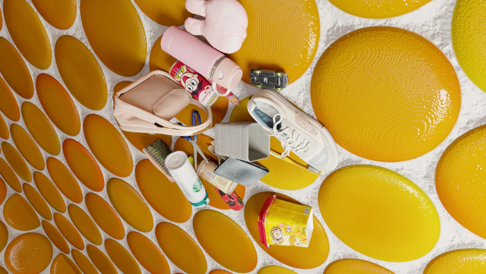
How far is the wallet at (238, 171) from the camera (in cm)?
93.1
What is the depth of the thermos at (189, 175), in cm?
104.1
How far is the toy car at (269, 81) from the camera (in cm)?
76.6
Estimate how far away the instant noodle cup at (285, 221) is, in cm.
90.8
